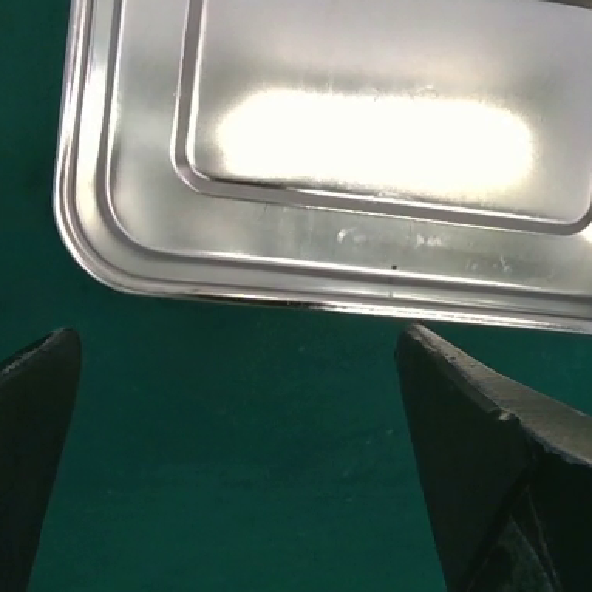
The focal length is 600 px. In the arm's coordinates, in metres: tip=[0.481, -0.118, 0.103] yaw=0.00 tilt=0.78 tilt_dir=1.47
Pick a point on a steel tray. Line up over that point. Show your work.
Steel tray: at (408, 88)
Spot straight below the gripper: (226, 288)
Error right in the picture: about 0.071 m
Error up in the picture: about 0.077 m
Picture right, in the arm's axes = (cos(yaw), sin(yaw)) = (cos(0.00), sin(0.00)) = (1.000, 0.000)
Picture up, in the arm's axes = (-sin(yaw), cos(yaw)) = (0.000, 1.000)
Move = error right * picture right + error up * picture up = 0.071 * (1.000, 0.000) + 0.077 * (0.000, 1.000) = (0.071, 0.077) m
Target = tip + move = (0.481, -0.118) + (0.071, 0.077) = (0.552, -0.041) m
Distance to move = sqrt(0.071^2 + 0.077^2) = 0.105 m
Lined up already (within 0.02 m)? 0.105 >= 0.02, so no
